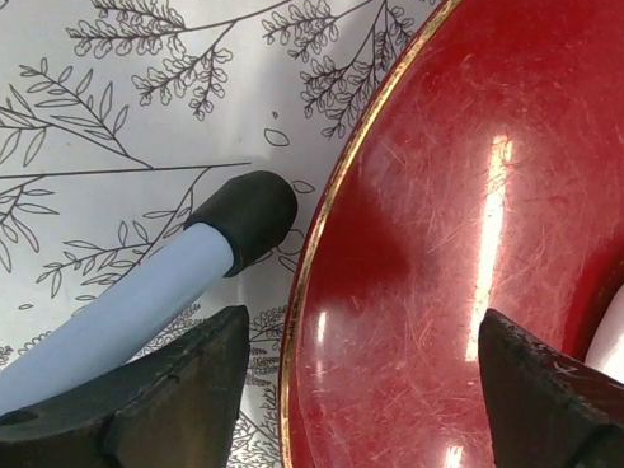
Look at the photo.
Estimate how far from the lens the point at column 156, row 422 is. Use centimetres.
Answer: About 8.7 centimetres.
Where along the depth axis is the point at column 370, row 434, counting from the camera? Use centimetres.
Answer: About 17.9 centimetres.
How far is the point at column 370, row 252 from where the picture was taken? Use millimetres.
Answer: About 158 millimetres.
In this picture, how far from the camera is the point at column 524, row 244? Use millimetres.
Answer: About 171 millimetres.
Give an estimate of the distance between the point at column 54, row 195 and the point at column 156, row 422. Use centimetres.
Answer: About 7.5 centimetres.
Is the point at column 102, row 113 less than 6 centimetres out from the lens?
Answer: No.
